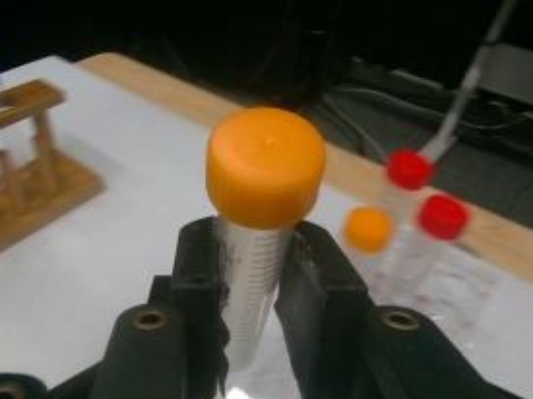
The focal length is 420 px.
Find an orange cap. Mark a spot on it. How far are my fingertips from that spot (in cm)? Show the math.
Where the fingertips would meet: at (241, 256), depth ≈ 11.2 cm
Orange cap: at (367, 227), depth ≈ 18.5 cm
Forward = object depth - fingertip depth = 18.5 - 11.2 = 7.3 cm
Right of the fingertips ≈ 6.1 cm
Down from the fingertips ≈ -0.8 cm
Total distance = √(forward² + right² + down²) = √(7.3² + 6.1² + (-0.8)²) = 9.5 cm
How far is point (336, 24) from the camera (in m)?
1.485
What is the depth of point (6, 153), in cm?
29.8
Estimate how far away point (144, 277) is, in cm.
31.4
